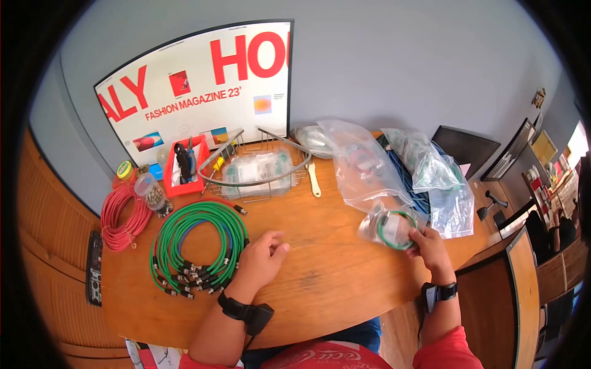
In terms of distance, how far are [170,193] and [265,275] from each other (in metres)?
0.358

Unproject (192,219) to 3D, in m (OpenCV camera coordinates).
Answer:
(-0.293, 0.054, 0.431)

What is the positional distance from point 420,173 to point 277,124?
17.68 inches

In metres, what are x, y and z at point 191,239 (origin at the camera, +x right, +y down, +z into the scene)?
(-0.288, 0.103, 0.415)

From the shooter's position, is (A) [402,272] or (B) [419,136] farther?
(B) [419,136]

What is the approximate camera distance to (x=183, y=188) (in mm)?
444

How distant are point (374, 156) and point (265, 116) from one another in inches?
14.06

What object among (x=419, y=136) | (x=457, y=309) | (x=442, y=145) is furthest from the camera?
(x=442, y=145)

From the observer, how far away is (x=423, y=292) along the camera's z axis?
0.299 m

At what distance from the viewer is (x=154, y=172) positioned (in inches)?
20.01

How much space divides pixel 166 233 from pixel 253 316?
0.321 m

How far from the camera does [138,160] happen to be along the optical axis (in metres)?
0.465

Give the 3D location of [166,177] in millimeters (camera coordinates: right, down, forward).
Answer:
(-383, -60, 422)

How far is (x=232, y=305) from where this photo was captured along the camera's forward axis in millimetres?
284

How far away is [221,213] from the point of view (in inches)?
17.45

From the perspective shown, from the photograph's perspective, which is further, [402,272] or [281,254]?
[402,272]

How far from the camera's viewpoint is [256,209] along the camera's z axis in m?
0.466

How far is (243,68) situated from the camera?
14.57 inches

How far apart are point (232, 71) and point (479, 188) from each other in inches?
106.32

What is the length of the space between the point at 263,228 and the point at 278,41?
0.464 meters

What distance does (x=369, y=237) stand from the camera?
0.429 m

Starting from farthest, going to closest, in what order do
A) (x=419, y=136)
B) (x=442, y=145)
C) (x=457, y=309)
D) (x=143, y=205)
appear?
1. (x=442, y=145)
2. (x=419, y=136)
3. (x=143, y=205)
4. (x=457, y=309)

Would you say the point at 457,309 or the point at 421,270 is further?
the point at 421,270
